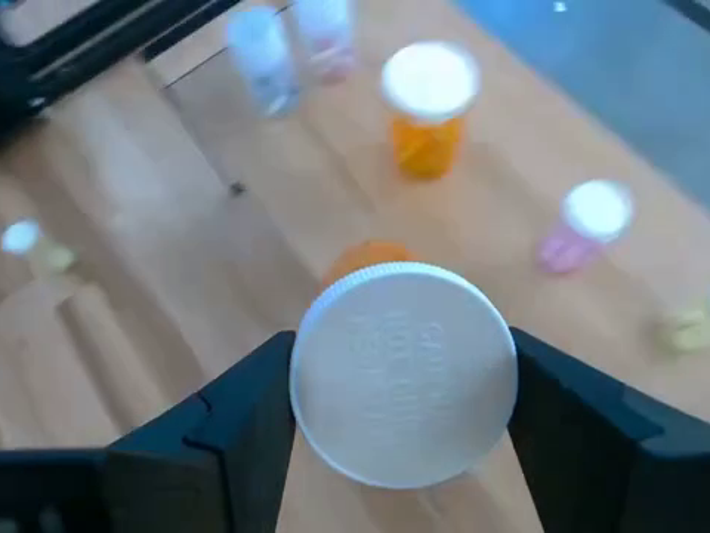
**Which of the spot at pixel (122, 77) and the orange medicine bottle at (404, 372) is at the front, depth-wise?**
The orange medicine bottle at (404, 372)

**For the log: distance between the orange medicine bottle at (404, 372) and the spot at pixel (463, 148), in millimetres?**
Approx. 235 mm

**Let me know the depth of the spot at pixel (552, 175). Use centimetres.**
Approx. 28.5 cm

